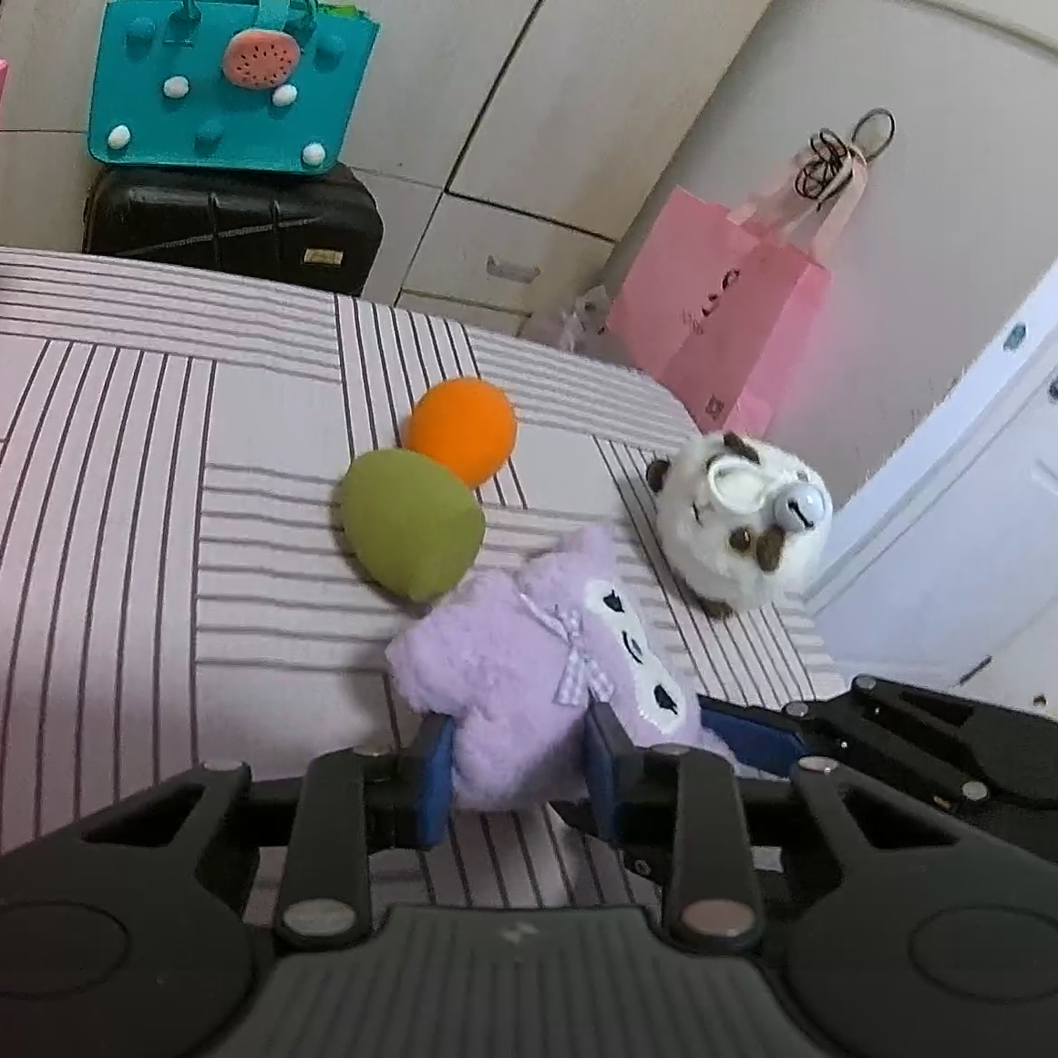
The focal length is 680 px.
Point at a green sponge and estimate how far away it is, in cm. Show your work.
Position in the image: (415, 524)
Edges: (366, 571), (448, 469)
Apparent size = sqrt((448 - 366)**2 + (571 - 469)**2) = 131 px
True size ~ 3.9 cm
Depth = focal length * true size / apparent size = 680 * 3.9 / 131 = 20.2 cm
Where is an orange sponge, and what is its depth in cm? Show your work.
Position in the image: (465, 426)
Edges: (422, 398), (509, 454)
Apparent size = sqrt((509 - 422)**2 + (454 - 398)**2) = 103 px
True size ~ 3.8 cm
Depth = focal length * true size / apparent size = 680 * 3.8 / 103 = 25.1 cm
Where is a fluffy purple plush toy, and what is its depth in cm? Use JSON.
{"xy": [510, 655], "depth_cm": 15.2}
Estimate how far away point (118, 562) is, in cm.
17.2
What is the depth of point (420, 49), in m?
0.714
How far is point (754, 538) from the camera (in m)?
0.245
